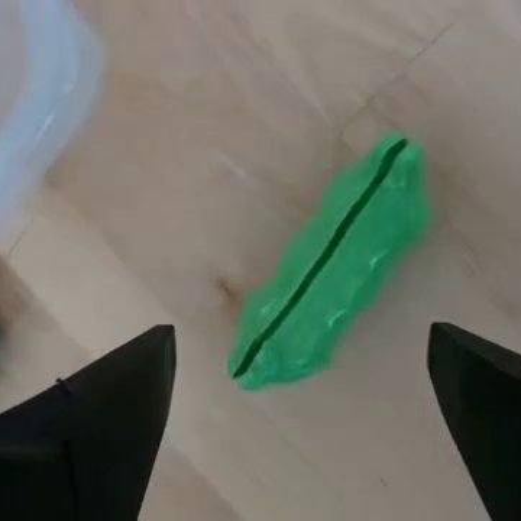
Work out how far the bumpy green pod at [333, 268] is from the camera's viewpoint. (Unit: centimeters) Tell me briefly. The depth of the bumpy green pod at [333, 268] is 13.4 cm.
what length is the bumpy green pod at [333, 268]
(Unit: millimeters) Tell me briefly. Judging from the image, the bumpy green pod at [333, 268] is about 91 mm long.
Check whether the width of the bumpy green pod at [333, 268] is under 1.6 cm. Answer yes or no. no
